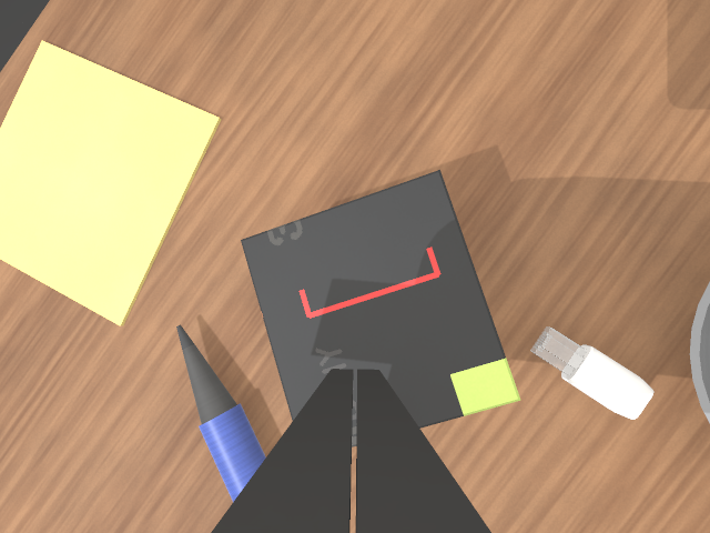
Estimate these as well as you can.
Question: What planar nudge makes the fingers point straight at the marker?
Answer: Left: 53 mm, down: 53 mm

Question: wrist view, fingers at the tile @ (93, 178), up or down?
Answer: Up

Question: lateral/vertical alignment correction for the box @ (382, 303)
Answer: Right: 8 mm, up: 7 mm

Question: Does the plug lie closer than 200 mm to the tips of the claw? Return a boolean.
Answer: True

Question: Which is closer to your fingertips, the surface at (436, 281) or the surface at (510, 438)?
Answer: The surface at (436, 281)

